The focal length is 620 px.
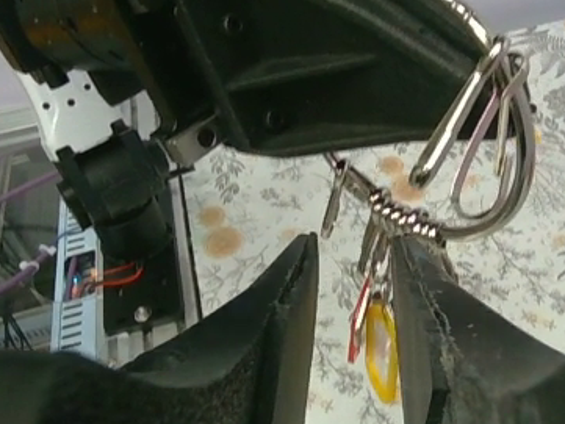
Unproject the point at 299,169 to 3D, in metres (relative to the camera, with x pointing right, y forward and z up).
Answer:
(0.020, 0.692, 0.048)

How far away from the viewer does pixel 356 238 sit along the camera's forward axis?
611 millimetres

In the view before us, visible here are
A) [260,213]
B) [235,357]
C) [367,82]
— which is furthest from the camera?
[260,213]

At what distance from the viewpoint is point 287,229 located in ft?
2.078

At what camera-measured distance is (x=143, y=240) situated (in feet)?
1.968

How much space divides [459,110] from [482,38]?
2.1 cm

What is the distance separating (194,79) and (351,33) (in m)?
0.057

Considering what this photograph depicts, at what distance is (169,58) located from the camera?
7.23 inches

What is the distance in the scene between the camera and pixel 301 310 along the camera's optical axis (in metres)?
0.106

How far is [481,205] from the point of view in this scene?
61.4 cm

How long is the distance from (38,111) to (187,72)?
0.350 m

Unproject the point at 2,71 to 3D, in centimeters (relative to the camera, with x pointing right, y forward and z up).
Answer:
(-35.7, 82.0, 18.2)

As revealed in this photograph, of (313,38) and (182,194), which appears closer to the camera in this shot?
(313,38)

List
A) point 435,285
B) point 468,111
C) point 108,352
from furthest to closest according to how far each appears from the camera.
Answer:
point 108,352
point 468,111
point 435,285

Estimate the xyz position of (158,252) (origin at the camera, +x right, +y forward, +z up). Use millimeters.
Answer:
(-118, 619, -39)

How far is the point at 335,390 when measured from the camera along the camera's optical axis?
50.7 cm

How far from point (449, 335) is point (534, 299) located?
49.4 centimetres

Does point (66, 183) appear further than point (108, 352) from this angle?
No

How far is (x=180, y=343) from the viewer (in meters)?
0.085

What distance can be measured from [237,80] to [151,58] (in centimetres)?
2.7

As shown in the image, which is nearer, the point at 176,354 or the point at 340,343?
the point at 176,354

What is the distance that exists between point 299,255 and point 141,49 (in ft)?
0.283

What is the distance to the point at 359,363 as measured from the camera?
0.517 m
